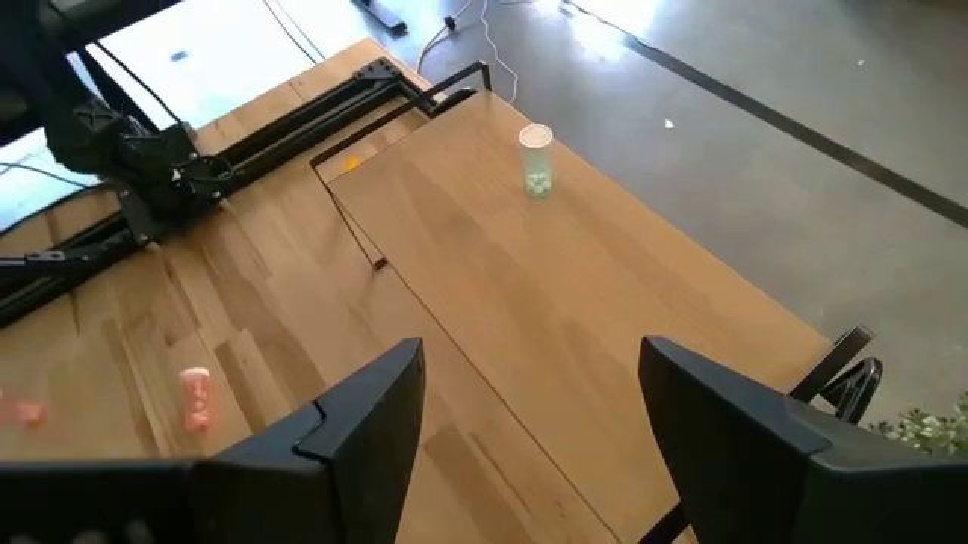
In the wrist camera frame, the gripper points at the pale blue-green medicine bottle at <536, 136> by going up.
The gripper's remaining advance to be level with the pale blue-green medicine bottle at <536, 136> is 30.8 centimetres.
